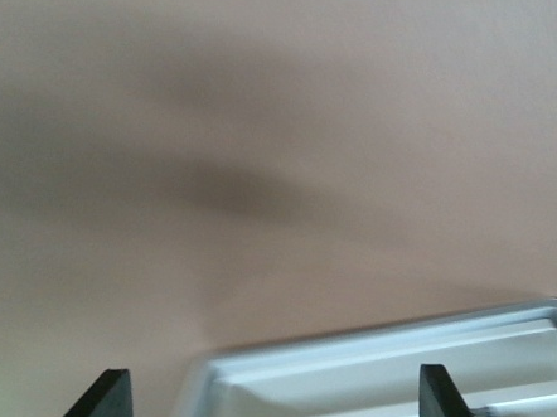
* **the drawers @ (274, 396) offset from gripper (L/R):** 1.7 cm to the left.
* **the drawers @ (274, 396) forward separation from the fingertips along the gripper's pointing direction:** 19.8 cm.
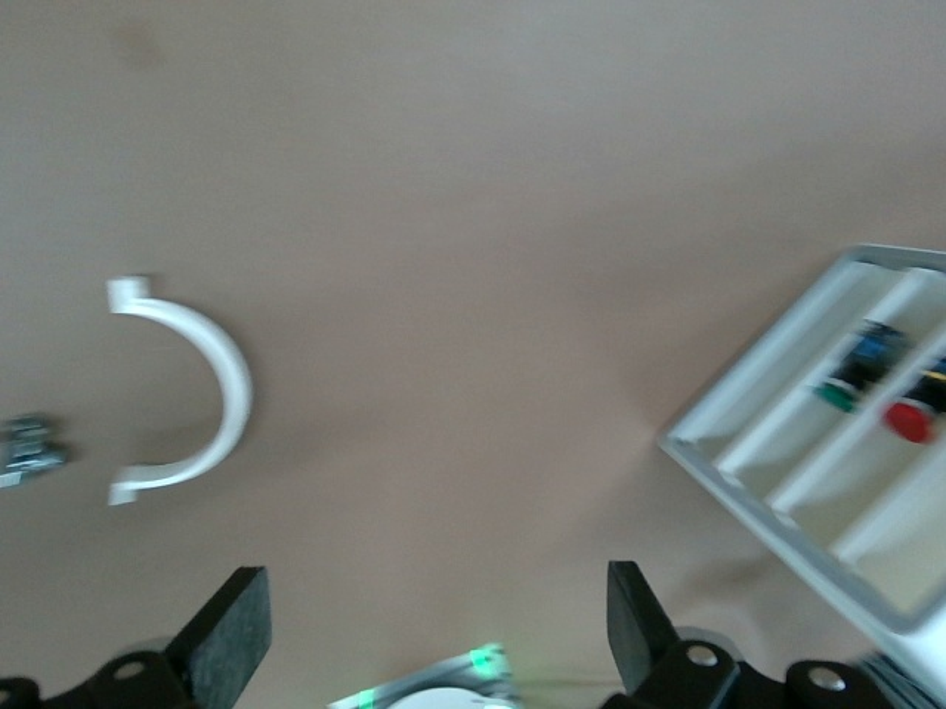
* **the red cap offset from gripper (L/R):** 33.6 cm to the right.
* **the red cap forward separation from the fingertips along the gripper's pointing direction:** 26.8 cm.
